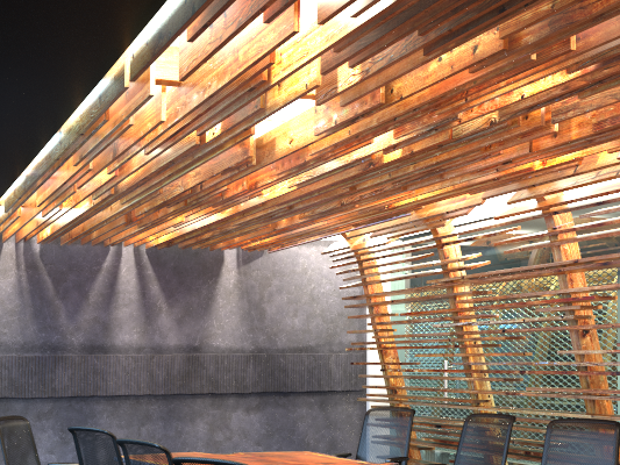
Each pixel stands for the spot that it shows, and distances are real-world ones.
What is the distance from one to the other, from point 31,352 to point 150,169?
4835mm

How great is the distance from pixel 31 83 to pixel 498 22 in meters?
2.51

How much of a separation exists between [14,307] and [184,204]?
358 centimetres

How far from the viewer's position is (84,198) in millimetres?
8126

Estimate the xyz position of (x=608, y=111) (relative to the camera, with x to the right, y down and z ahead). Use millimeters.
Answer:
(1635, -668, 5603)

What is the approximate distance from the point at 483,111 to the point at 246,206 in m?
3.59

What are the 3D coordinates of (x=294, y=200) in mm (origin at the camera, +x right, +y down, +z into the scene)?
(-126, -270, 8472)

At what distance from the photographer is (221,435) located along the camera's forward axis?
39.1 feet

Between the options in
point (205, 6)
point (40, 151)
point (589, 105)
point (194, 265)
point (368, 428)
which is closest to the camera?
point (205, 6)

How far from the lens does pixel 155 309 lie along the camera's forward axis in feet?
38.6

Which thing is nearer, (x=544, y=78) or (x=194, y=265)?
(x=544, y=78)

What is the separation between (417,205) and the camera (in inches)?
343

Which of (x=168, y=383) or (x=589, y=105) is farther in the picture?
(x=168, y=383)

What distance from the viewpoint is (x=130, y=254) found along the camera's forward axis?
38.4 ft

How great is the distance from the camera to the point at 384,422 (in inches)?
378

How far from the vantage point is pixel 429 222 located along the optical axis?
9157 mm

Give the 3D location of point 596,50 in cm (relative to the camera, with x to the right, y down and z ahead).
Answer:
(125, -79, 443)

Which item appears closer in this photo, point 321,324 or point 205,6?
point 205,6

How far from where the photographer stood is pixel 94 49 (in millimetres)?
4692

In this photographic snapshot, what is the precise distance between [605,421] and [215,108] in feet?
12.9

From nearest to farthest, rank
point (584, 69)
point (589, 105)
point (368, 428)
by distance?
point (584, 69) < point (589, 105) < point (368, 428)

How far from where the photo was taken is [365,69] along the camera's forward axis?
15.6 feet

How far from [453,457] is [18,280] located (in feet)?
16.6
